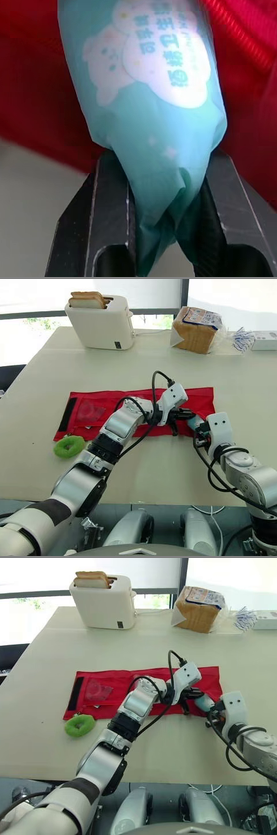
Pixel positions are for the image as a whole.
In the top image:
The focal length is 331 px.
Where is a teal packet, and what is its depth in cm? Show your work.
Position in the image: (143, 73)
Edges: (90, 135), (222, 94)
Size in pixels = sqrt((222 - 90)^2 + (135 - 94)^2) = 138 px
Actual size ≈ 3.2 cm
Distance = focal length * actual size / size in pixels = 331 * 3.2 / 138 = 7.7 cm
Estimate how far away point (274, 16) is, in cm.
10.2
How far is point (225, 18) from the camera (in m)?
0.088
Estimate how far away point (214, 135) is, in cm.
7.2
